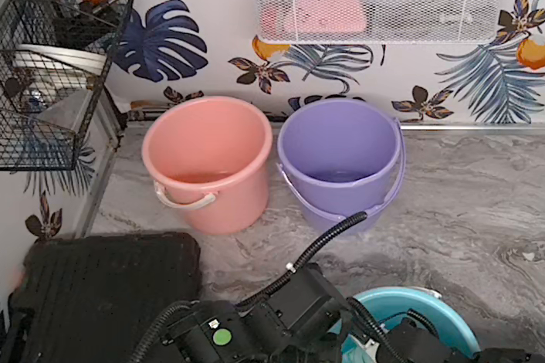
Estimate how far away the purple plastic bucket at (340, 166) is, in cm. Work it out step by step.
True span ~ 21.2 cm
Edge pixels: (275, 166), (404, 166)
Apparent span = 404 - 275 = 129 px
Focal length ~ 580 px
Depth = focal length * true span / apparent span = 580 * 21.2 / 129 = 95.3 cm
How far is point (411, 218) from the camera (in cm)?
109.9
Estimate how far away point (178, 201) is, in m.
0.97
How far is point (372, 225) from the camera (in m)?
1.08
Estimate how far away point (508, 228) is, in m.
1.08
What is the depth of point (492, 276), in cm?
101.7
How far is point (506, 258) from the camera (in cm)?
104.0
